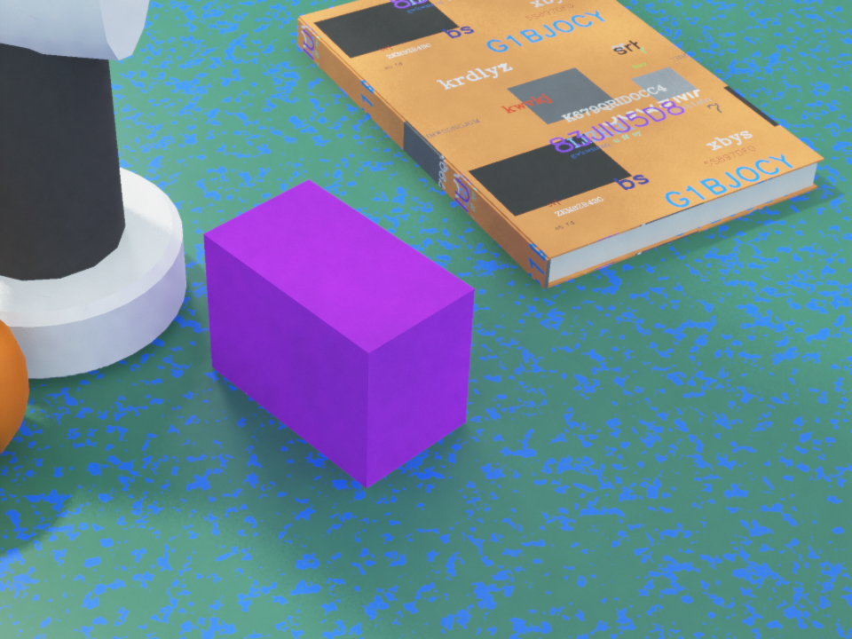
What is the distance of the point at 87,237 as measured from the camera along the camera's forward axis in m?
0.67

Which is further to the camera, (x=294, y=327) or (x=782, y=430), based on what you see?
(x=782, y=430)

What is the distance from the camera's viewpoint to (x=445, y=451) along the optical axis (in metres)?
0.66

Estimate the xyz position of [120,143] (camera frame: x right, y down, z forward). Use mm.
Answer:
(-146, -84, 811)

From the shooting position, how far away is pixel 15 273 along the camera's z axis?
67.4 cm

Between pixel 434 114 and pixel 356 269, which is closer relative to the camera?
pixel 356 269

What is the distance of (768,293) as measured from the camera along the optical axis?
74.1cm

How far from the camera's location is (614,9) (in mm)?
890

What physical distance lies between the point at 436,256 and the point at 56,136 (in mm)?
189

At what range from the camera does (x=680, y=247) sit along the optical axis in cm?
76.4

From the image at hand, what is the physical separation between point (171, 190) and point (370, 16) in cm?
16.1

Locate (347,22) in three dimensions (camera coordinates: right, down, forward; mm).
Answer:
(-40, -153, 870)

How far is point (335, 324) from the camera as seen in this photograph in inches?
24.00

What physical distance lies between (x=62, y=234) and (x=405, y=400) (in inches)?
6.02

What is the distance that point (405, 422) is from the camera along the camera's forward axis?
2.096 feet

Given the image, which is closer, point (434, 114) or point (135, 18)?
point (135, 18)

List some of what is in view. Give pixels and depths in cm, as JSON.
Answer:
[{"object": "block", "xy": [339, 329], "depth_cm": 60.8}]

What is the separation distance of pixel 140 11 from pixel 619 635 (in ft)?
0.95
